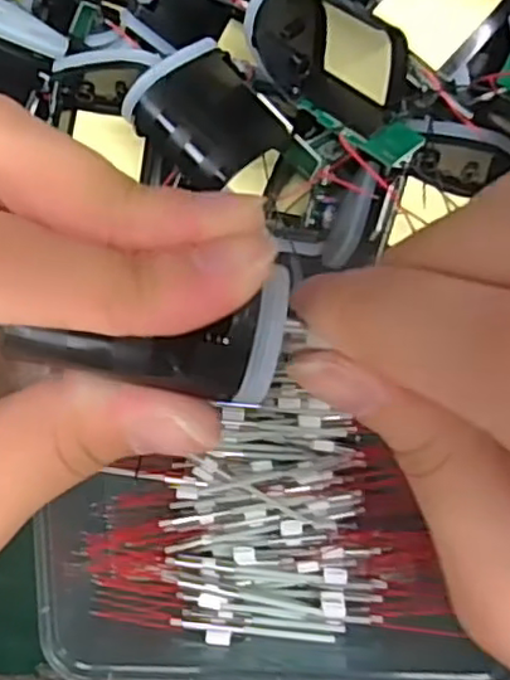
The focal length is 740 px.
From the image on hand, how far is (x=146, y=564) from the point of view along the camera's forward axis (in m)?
0.287

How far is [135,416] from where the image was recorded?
0.366 ft

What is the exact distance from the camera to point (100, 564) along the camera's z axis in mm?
285

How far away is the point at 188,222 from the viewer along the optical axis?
0.105 meters

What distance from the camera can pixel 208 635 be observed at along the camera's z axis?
27.4 cm

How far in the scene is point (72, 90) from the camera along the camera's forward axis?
22.8cm

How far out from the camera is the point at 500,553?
0.384 ft

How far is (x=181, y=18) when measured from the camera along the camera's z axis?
25.7 cm

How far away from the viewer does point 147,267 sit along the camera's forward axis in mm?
101
